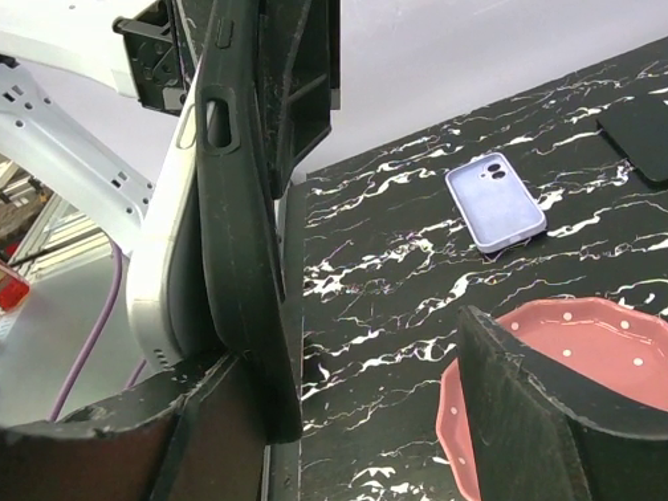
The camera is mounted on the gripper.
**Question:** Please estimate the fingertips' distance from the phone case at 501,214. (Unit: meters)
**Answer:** I'd put it at 0.441 m.

